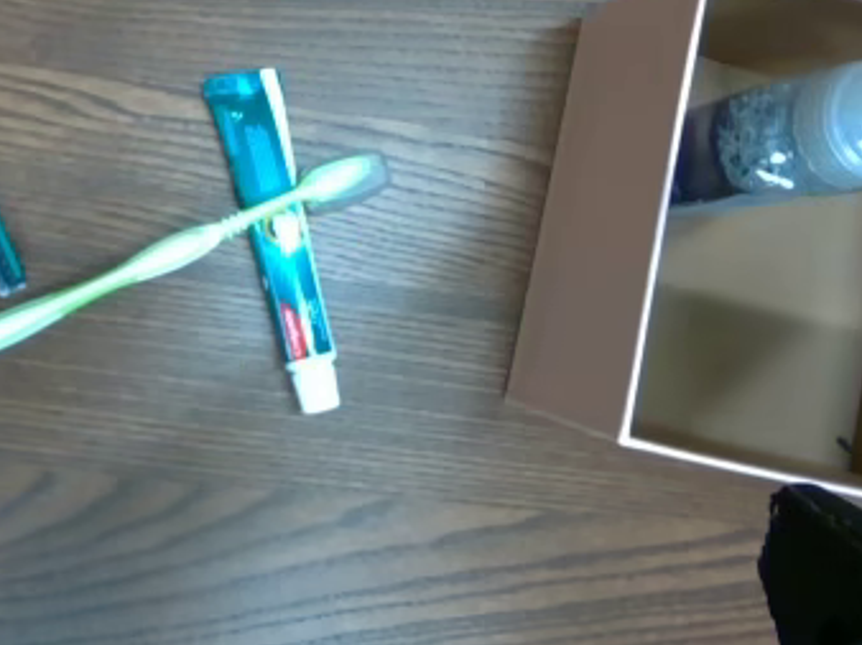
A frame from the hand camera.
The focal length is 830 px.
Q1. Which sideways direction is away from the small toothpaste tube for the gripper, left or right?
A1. Right

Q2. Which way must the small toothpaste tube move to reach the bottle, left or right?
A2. Right

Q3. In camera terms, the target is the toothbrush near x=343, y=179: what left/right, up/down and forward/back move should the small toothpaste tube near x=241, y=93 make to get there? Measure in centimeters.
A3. Right 4.3 cm, down 3.7 cm, back 0.9 cm

